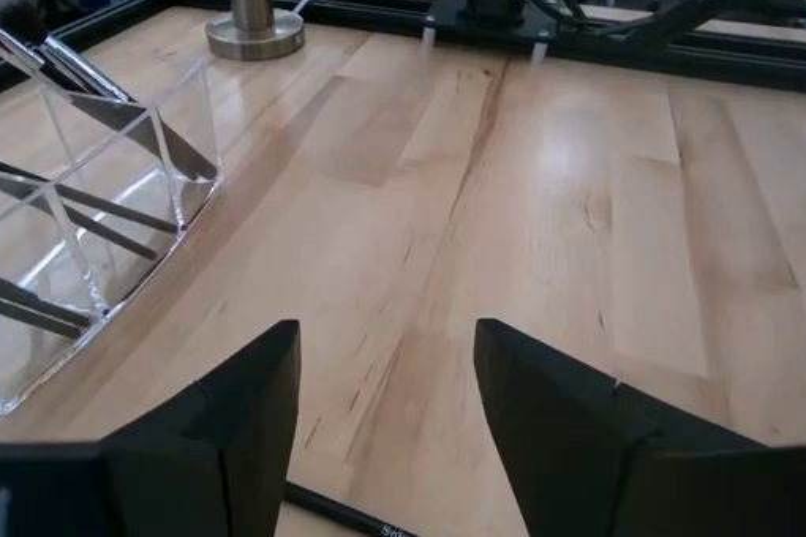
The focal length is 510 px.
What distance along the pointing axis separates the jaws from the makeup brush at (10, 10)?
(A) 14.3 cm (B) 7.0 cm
A
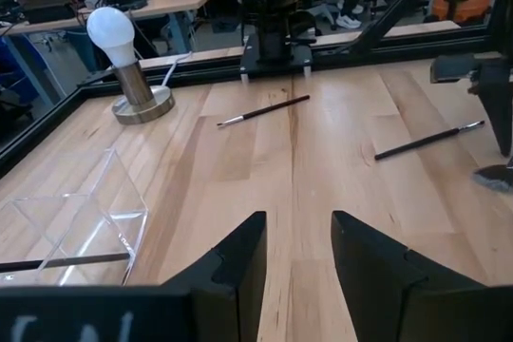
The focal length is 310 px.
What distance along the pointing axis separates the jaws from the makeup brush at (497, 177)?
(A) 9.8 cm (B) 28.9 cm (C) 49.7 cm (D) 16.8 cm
D
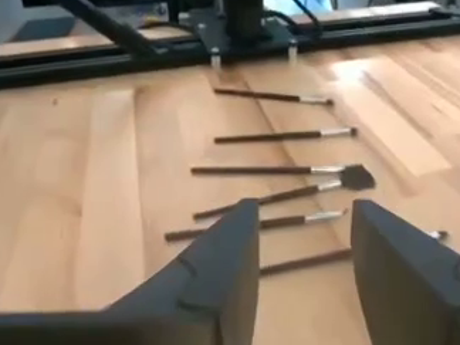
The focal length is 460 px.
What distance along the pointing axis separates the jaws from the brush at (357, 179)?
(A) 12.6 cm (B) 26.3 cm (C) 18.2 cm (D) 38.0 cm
B
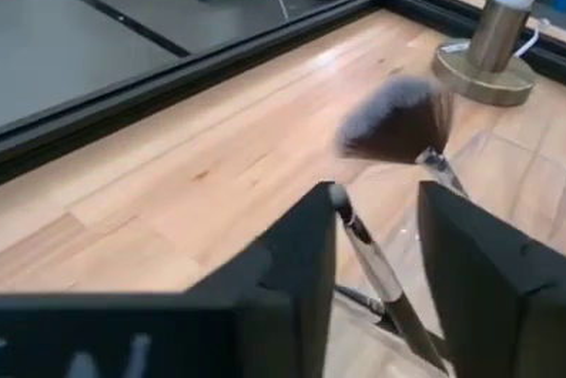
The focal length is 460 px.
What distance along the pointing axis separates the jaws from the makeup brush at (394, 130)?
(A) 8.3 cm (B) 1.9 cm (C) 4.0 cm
C
